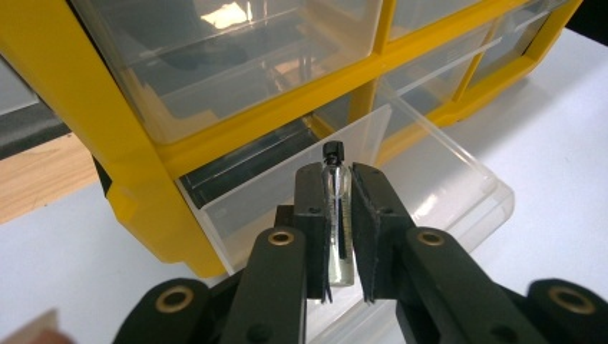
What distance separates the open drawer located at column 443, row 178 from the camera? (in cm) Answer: around 26.2 centimetres
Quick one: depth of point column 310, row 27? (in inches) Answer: around 5.0 inches
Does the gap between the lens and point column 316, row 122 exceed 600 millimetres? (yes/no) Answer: no
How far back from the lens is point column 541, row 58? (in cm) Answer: around 32.0 centimetres
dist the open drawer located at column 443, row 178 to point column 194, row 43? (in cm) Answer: around 22.8 centimetres
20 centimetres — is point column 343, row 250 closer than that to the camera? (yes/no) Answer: yes
